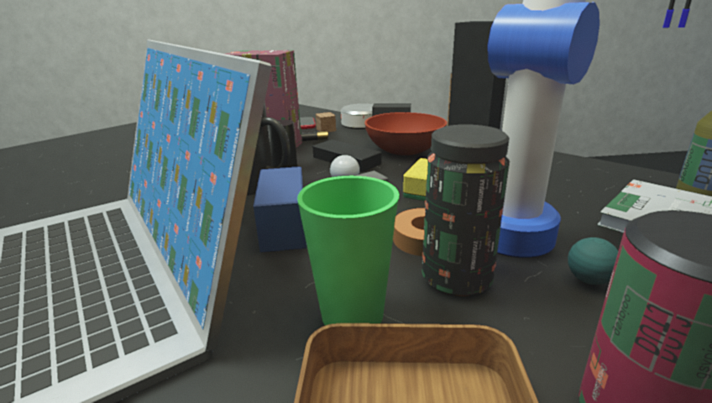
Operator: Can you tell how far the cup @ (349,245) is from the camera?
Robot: Along the camera's viewing axis, the cup @ (349,245) is 26.5 cm out.
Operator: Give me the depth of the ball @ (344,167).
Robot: The ball @ (344,167) appears at a camera distance of 54.8 cm.
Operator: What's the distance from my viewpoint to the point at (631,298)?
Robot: Seen from the camera, the point at (631,298) lies at a depth of 19.5 cm.
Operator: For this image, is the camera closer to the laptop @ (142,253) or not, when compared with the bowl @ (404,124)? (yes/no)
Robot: Yes.
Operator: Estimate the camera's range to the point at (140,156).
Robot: Seen from the camera, the point at (140,156) lies at a depth of 47.0 cm.
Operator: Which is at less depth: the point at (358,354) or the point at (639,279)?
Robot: Measured from the camera, the closer of the point at (358,354) and the point at (639,279) is the point at (639,279).
